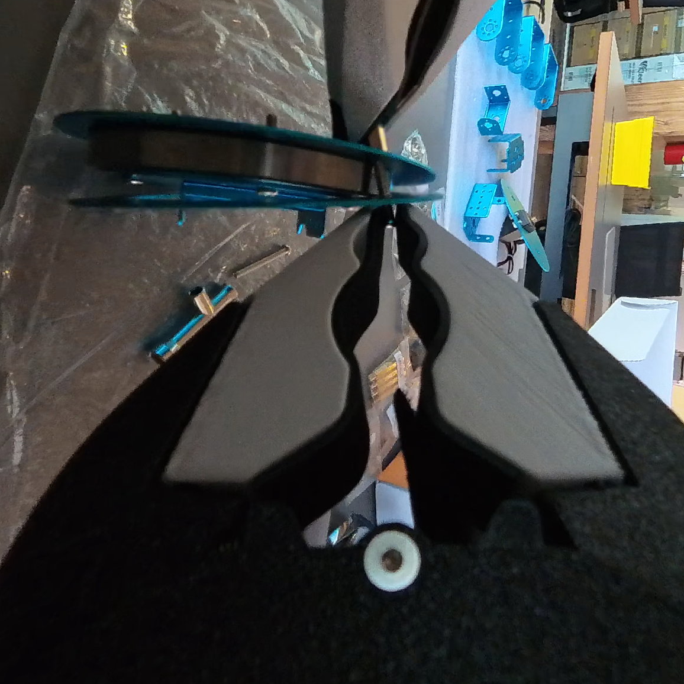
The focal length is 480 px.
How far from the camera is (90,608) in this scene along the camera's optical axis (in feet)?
0.199

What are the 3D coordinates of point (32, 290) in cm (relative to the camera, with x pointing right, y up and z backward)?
(-10.2, 2.0, -17.4)

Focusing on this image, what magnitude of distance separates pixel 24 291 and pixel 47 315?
1.1cm

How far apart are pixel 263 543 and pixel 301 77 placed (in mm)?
250

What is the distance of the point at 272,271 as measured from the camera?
26.1 centimetres

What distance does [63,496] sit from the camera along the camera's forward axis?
0.233ft

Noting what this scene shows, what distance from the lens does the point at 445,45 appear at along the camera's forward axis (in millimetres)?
110

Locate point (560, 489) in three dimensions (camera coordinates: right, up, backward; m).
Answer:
(0.029, -0.019, -0.064)

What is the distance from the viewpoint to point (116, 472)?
0.073 metres

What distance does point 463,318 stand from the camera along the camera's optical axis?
89mm

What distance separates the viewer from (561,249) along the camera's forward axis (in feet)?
4.053

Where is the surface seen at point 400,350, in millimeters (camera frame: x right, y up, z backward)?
(50, -4, -388)

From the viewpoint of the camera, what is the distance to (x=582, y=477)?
64 mm

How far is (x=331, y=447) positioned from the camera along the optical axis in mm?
73
